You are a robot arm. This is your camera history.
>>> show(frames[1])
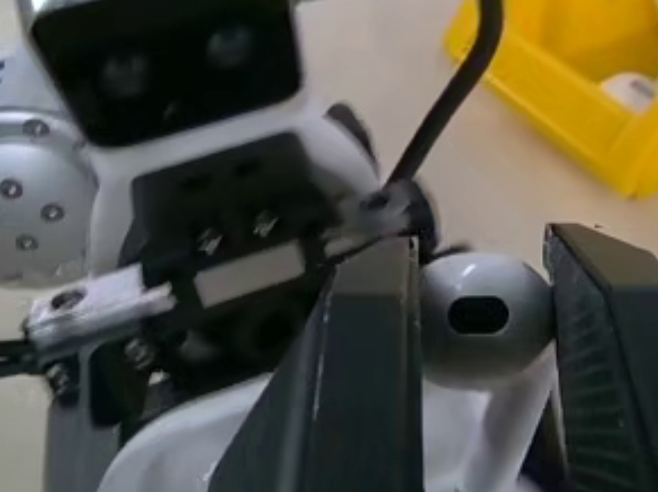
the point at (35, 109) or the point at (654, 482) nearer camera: the point at (654, 482)
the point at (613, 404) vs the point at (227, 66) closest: the point at (613, 404)
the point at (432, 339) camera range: 95 mm
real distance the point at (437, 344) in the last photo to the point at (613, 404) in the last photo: 29 mm
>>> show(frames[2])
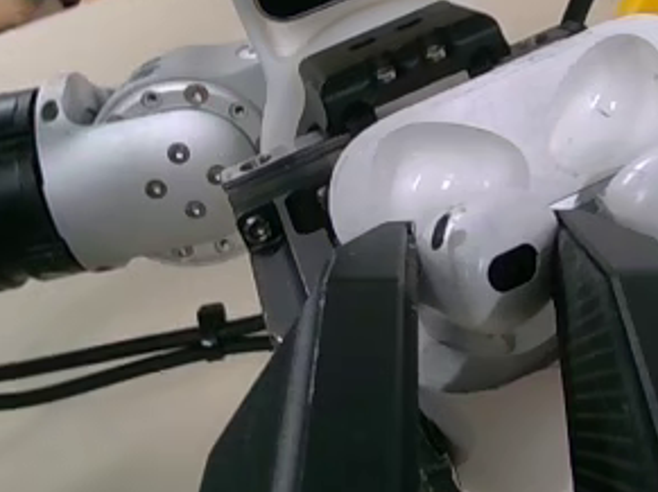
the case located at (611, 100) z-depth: 119 mm
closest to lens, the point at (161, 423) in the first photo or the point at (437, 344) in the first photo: the point at (437, 344) in the first photo
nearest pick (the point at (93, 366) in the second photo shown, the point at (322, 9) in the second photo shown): the point at (322, 9) in the second photo shown
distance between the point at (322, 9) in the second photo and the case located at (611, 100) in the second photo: 77 mm
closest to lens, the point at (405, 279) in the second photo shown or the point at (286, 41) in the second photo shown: the point at (405, 279) in the second photo shown
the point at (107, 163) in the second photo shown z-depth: 248 mm
